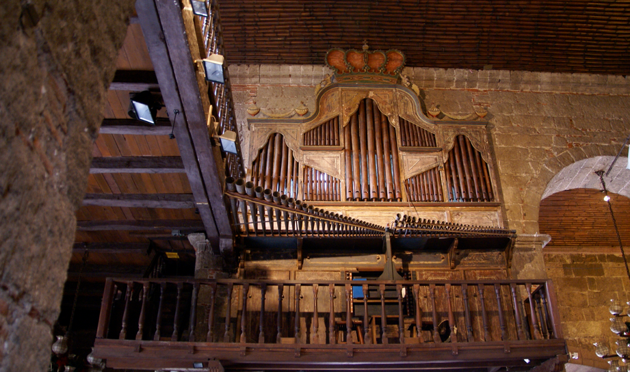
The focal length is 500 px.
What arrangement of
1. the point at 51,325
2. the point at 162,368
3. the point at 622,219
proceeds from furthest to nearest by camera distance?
the point at 622,219 → the point at 162,368 → the point at 51,325

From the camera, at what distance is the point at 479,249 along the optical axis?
327 inches

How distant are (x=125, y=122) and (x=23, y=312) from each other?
404cm

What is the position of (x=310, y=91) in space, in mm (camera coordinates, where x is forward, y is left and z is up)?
(10320, 85, 1966)

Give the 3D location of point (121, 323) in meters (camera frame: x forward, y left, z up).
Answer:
(6.93, 2.70, -1.91)

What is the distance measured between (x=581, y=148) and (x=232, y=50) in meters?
7.27

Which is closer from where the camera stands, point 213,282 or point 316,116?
point 213,282

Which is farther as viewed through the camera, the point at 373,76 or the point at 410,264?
the point at 373,76

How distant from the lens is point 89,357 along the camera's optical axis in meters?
6.45

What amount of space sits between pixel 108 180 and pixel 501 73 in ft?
26.6

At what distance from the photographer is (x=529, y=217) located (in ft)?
28.8

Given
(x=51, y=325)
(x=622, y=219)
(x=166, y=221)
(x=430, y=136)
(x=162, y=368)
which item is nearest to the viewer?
(x=51, y=325)

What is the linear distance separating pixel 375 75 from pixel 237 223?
14.3 feet

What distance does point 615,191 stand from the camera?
1051 cm

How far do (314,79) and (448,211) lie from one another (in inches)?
160

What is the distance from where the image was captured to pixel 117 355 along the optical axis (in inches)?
229

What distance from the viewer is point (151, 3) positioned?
4344 millimetres

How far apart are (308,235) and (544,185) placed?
4.71 meters

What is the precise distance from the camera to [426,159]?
29.1ft

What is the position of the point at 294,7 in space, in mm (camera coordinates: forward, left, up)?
(9727, 401, 3485)

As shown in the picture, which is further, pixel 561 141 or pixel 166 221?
pixel 561 141

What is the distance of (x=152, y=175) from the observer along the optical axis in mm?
6645

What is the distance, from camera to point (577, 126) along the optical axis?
10.0 m
